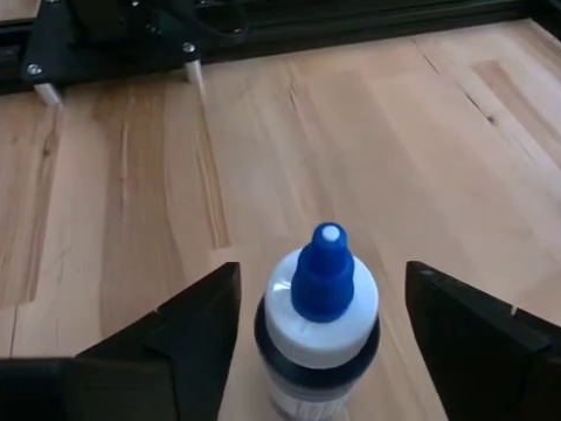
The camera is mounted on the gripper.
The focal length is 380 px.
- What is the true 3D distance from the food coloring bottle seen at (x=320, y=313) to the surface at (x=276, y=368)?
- The vector from the food coloring bottle seen at (x=320, y=313) to the surface at (x=276, y=368) has a length of 2.7 cm.
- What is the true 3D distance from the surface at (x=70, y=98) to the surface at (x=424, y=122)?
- The vector from the surface at (x=70, y=98) to the surface at (x=424, y=122) has a length of 26.4 cm.
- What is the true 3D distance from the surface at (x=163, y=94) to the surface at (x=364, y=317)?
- The vector from the surface at (x=163, y=94) to the surface at (x=364, y=317) has a length of 25.9 cm.
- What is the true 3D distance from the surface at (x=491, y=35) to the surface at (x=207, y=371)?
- The vector from the surface at (x=491, y=35) to the surface at (x=207, y=371) has a length of 37.6 cm.
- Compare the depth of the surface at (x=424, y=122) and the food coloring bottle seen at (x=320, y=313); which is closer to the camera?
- Of the surface at (x=424, y=122) and the food coloring bottle seen at (x=320, y=313), the shallower in depth is the food coloring bottle seen at (x=320, y=313).
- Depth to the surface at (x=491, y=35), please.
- From the viewpoint of this photo, the surface at (x=491, y=35) is 33.1 cm away.
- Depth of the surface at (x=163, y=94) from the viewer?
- The distance between the lens and the surface at (x=163, y=94) is 29.3 cm.
